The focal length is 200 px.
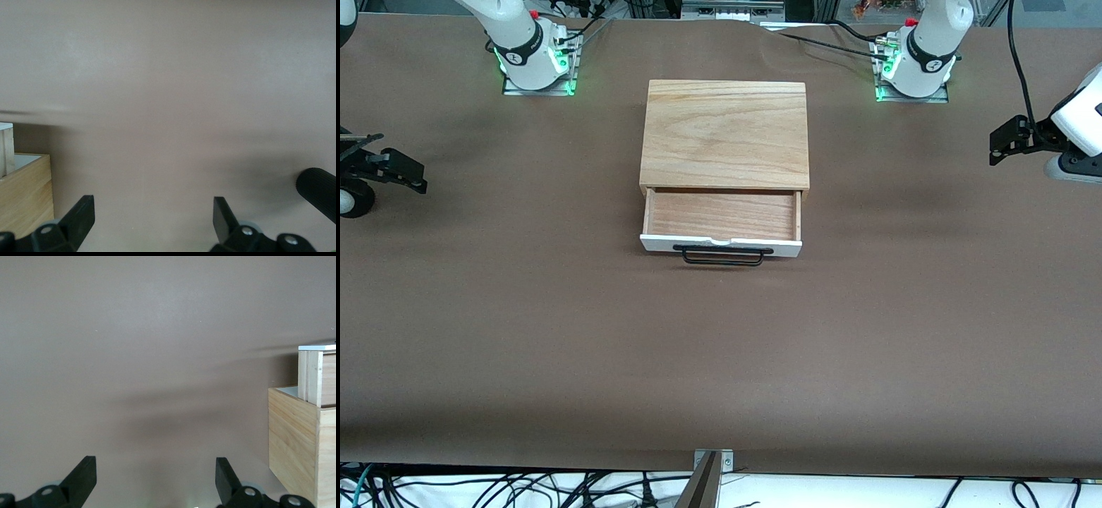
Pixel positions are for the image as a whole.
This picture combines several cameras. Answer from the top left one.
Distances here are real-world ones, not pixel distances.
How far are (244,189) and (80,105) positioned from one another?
20.35 inches

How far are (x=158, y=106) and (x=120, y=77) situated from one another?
0.121 m

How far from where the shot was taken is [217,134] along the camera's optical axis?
1.808 ft

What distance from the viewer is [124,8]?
0.485 metres

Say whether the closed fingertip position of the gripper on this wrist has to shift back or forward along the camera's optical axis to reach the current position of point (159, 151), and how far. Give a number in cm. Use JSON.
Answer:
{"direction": "forward", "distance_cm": 39.8}

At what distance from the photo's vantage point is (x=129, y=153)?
1.847 feet

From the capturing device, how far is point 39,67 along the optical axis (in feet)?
1.706

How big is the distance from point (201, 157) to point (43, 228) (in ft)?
1.595

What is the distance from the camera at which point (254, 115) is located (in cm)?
53.9

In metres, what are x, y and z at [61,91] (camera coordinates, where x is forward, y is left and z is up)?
(0.530, 0.284, 0.093)

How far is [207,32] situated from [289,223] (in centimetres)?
60.5

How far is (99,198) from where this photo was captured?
59.4 centimetres

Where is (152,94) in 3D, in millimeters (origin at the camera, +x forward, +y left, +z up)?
(526, 45, 83)

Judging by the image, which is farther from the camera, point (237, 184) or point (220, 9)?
point (237, 184)

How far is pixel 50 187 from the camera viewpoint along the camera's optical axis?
1.884ft

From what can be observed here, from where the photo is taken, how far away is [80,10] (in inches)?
19.36

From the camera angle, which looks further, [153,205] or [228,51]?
[153,205]

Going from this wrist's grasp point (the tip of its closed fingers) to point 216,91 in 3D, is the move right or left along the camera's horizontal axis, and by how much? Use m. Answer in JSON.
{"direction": "right", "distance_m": 0.134}

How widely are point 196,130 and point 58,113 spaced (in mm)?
374

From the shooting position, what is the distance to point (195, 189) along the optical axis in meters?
0.587

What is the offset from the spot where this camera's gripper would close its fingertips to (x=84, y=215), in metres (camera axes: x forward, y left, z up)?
(-0.030, 0.046, 0.001)

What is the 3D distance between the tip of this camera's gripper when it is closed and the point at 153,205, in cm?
46.7

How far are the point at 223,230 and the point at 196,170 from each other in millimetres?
460

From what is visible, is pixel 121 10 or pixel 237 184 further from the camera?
pixel 237 184

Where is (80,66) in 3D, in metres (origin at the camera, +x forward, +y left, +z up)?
(0.516, 0.227, 0.154)
